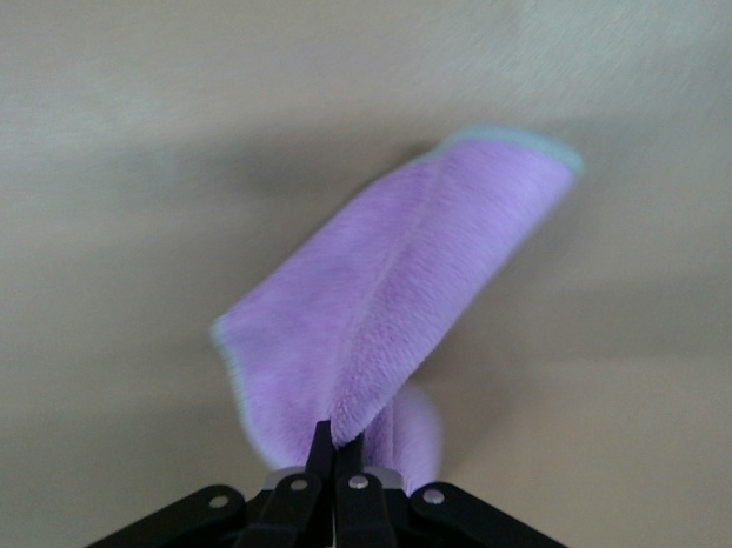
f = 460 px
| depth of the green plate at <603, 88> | Not in this picture |
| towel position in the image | <385, 307> |
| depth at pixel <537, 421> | 23.3 cm |
